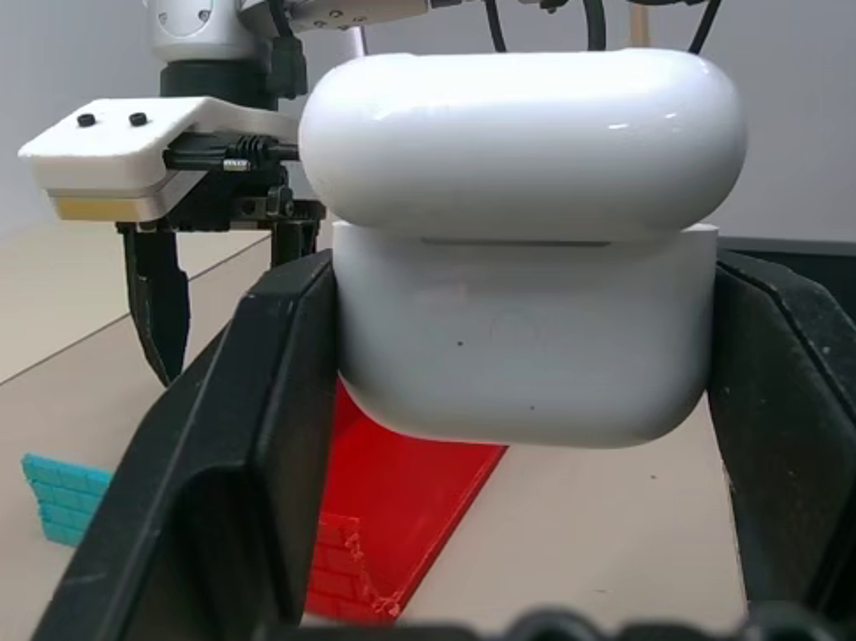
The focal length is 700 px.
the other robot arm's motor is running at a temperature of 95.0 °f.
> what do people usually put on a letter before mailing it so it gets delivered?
a stamp and an address
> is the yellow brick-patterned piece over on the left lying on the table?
the brick-patterned piece on the left is actually teal, not yellow.
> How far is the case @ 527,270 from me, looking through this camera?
About 3.4 inches
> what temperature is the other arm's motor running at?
the other arm's motor is running at 95.0 °f.
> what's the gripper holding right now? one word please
case
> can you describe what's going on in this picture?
a glossy white rounded case is held between two dark gripper fingers, close to the camera. behind it there's another robot arm with a black gripper, plus a red tray-like thing and a teal brick-patterned piece on a pale table. the wall at the back is plain grey.
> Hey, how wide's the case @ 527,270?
About 1.9 inches
